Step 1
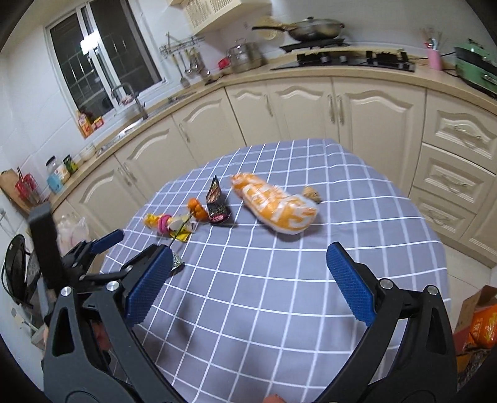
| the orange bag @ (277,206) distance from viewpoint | 223 millimetres |
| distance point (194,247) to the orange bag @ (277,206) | 138 millimetres |
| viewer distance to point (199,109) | 1167 millimetres |
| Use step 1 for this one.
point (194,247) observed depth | 268 millimetres |
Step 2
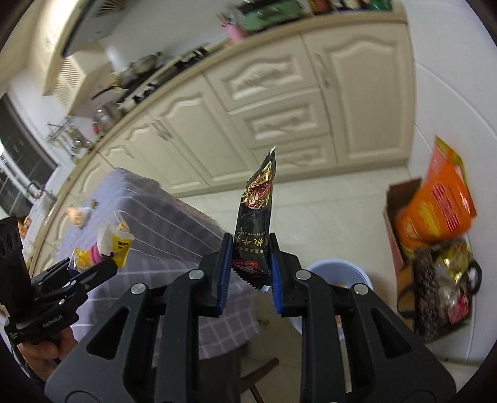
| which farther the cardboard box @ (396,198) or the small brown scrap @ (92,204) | the cardboard box |
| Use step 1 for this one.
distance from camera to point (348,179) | 265 millimetres |
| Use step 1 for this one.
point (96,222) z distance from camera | 923 millimetres |
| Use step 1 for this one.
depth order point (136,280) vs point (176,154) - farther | point (176,154) |
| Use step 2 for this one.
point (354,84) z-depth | 550 millimetres |
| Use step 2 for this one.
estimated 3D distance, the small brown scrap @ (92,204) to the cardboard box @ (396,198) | 1049 millimetres |
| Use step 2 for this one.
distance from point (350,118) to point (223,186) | 872 millimetres |
